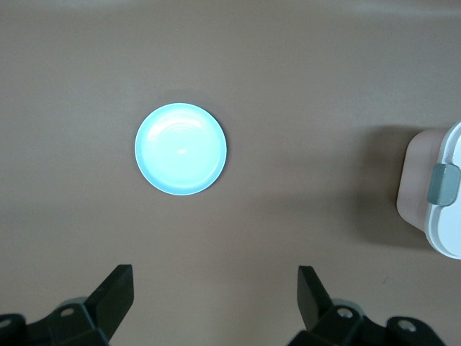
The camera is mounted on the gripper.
Tell me which way, left or right, the TCP should go for the blue plate seen at (180,144). Tell me briefly.

To reach the blue plate seen at (180,144), the hand has to go left.

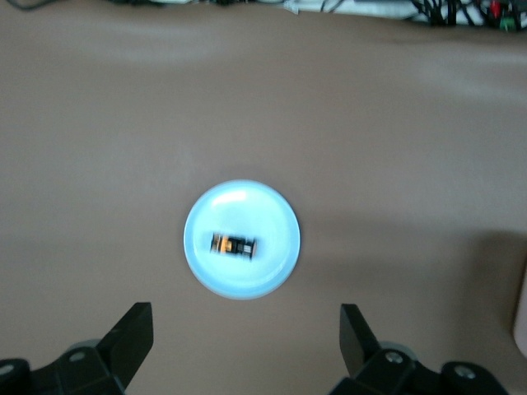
Tell me which way, left or right, the TCP should go for the blue plate seen at (242,209). Tell me briefly.

To reach the blue plate seen at (242,209), the hand has to go left.

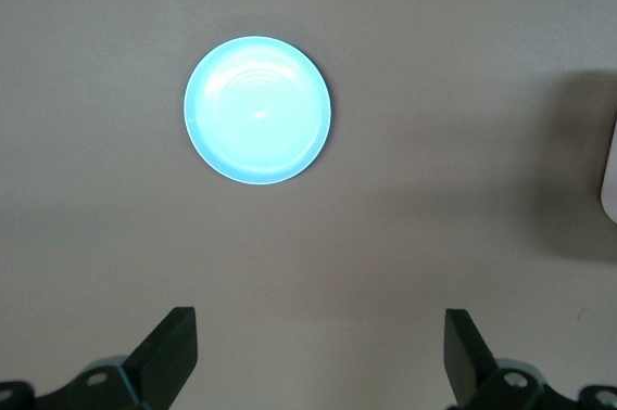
Tell me which way, left or right, the TCP should go for the blue plate seen at (257,104). Tell me briefly.

To reach the blue plate seen at (257,104), the hand has to go left.

